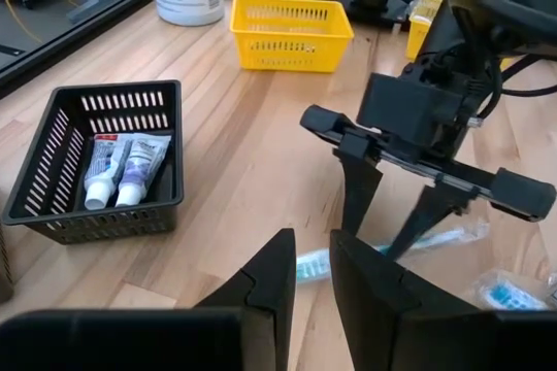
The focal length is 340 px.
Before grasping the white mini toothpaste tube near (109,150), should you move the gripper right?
No.
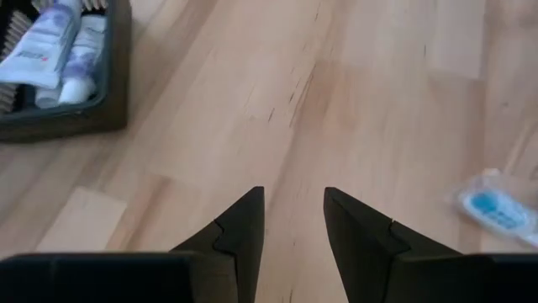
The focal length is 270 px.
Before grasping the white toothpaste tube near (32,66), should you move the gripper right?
No.
